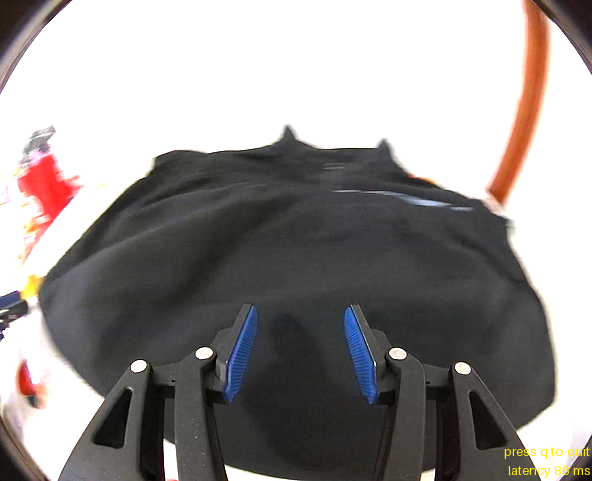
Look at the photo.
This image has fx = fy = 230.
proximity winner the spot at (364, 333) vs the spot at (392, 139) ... The spot at (364, 333).
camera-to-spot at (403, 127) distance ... 39.4 cm.
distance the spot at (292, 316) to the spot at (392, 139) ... 44.2 cm.
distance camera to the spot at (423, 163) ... 44.0 cm.
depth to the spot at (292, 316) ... 13.7 cm.
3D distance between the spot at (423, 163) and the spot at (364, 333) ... 49.5 cm.
